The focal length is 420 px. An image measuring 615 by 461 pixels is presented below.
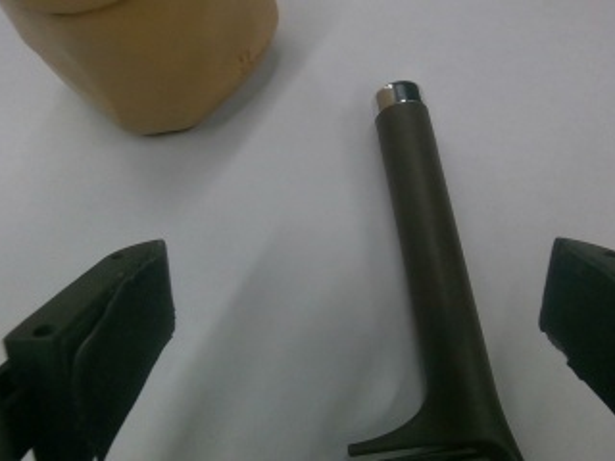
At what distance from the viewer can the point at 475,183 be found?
153 millimetres

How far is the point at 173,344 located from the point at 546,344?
120 mm

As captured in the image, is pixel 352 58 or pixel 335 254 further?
pixel 352 58

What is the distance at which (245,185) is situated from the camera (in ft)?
0.49

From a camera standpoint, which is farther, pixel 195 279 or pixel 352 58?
pixel 352 58

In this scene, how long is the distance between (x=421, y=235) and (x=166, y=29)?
3.71 inches

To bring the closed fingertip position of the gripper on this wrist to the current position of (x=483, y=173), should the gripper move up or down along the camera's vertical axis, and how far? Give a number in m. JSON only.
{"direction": "up", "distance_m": 0.029}

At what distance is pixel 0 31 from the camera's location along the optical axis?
17.2 cm

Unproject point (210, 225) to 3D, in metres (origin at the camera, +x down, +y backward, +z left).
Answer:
(-0.002, -0.145, 0.033)

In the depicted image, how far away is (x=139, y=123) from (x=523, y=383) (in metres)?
0.15

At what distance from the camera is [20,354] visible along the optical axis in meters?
0.06

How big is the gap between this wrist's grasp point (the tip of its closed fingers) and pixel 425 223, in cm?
3.1

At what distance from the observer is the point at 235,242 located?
143 mm

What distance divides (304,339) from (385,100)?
0.09 m

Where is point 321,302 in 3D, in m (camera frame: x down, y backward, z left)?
(0.024, -0.137, -0.005)

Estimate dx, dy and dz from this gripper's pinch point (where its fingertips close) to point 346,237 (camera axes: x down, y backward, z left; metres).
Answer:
(-0.005, -0.032, -0.002)

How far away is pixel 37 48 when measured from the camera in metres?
0.12

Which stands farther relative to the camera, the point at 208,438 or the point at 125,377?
the point at 208,438

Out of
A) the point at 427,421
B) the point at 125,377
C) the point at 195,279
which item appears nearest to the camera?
the point at 125,377

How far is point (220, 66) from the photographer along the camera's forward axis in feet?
0.46

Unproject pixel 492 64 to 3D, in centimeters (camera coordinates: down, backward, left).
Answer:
(-7.0, -17.3, -7.8)

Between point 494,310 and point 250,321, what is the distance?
0.08m

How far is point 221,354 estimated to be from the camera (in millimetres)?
131

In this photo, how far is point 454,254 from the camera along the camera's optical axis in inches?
5.01

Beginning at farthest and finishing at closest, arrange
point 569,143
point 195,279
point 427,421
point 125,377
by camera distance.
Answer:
point 569,143, point 195,279, point 427,421, point 125,377

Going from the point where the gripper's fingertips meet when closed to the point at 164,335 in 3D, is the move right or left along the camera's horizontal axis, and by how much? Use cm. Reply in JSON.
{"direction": "left", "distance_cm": 4.2}

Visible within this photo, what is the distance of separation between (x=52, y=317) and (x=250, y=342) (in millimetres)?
76
